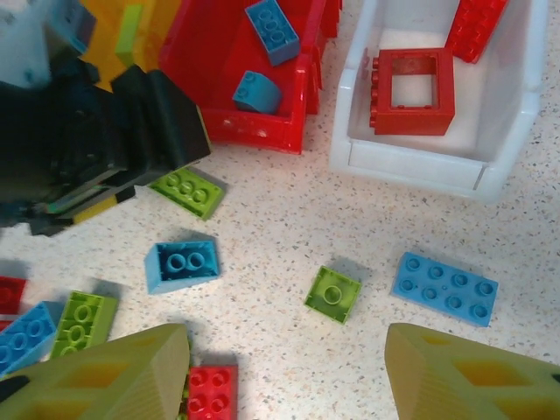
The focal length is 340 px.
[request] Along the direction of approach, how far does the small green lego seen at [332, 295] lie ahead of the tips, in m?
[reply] Looks like 0.126m.
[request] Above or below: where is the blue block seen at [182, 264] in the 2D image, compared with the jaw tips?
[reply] In the 2D image, the blue block seen at [182, 264] is above the jaw tips.
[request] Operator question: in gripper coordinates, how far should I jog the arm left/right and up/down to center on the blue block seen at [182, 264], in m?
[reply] The gripper should go 0.080m to the left and 0.084m down.
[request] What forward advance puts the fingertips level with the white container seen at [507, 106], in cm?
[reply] 16.8cm ahead.
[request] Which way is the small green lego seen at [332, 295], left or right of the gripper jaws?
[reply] I'm going with right.
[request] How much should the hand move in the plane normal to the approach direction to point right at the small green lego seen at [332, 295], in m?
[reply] Shift 0.035m to the right and 0.089m down.
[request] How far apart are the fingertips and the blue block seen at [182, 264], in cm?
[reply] Around 19.5cm to the blue block seen at [182, 264].
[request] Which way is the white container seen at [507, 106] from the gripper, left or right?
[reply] right
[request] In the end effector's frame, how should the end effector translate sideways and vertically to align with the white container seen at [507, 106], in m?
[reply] Go 0.149m to the right and 0.036m up.
